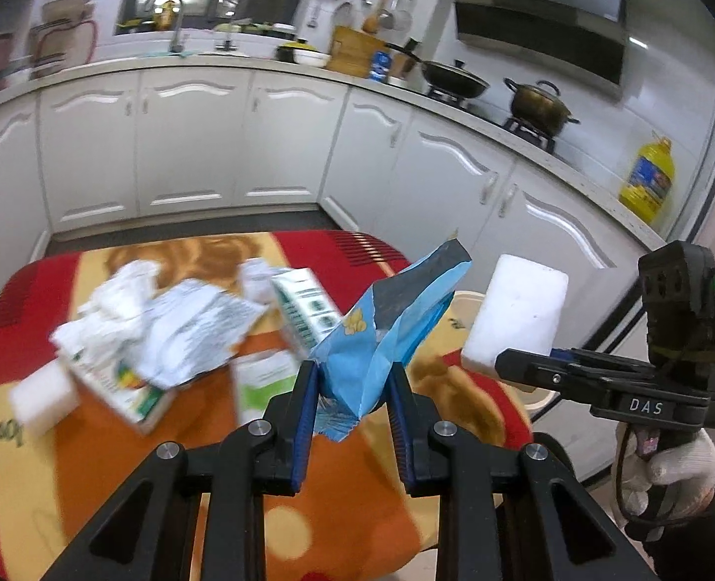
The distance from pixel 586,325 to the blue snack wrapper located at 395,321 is 77 cm.
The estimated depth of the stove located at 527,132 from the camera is 86 cm.
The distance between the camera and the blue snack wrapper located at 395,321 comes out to 10 cm.
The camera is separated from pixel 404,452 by 7 cm.
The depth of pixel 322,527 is 16 cm.
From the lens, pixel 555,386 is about 14 cm away.
